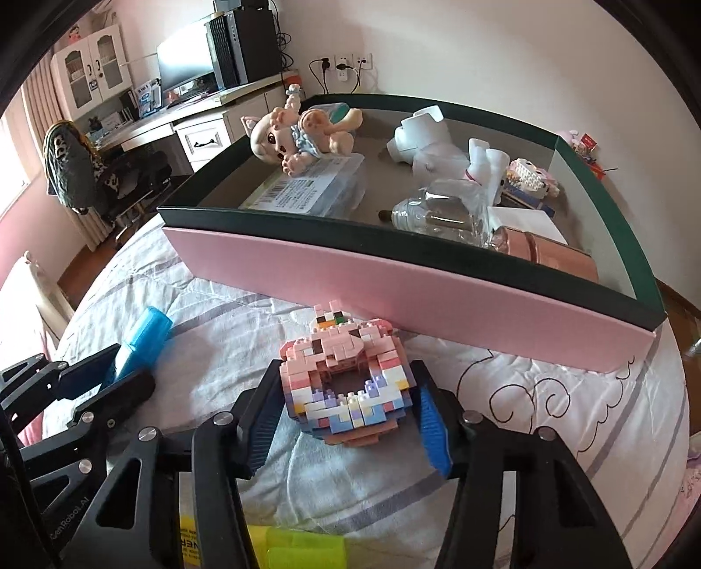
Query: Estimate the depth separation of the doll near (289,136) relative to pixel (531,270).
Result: The doll near (289,136) is 7 centimetres farther back.
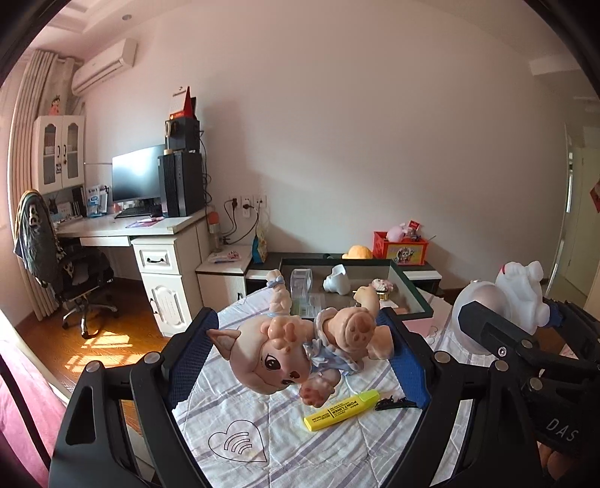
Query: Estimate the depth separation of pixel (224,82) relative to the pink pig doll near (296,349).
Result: Pixel (224,82) is 111 centimetres farther back.
